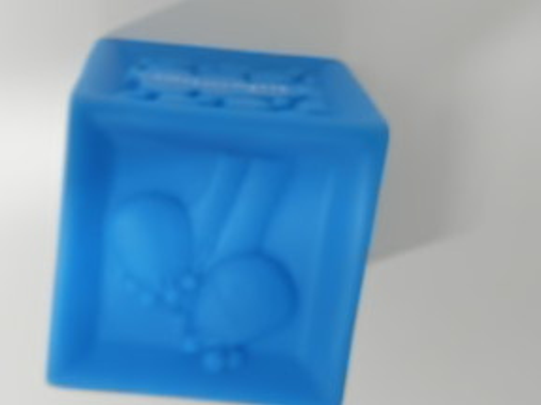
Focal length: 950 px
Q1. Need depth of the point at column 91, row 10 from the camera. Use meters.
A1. approx. 0.197 m

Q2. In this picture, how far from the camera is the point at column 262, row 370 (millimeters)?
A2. approx. 171 mm

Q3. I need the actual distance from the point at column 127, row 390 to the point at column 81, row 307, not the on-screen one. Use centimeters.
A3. approx. 1.7 cm

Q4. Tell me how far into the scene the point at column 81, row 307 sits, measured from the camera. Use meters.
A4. approx. 0.166 m

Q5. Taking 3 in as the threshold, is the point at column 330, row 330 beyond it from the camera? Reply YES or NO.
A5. YES

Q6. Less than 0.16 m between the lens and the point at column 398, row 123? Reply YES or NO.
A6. NO

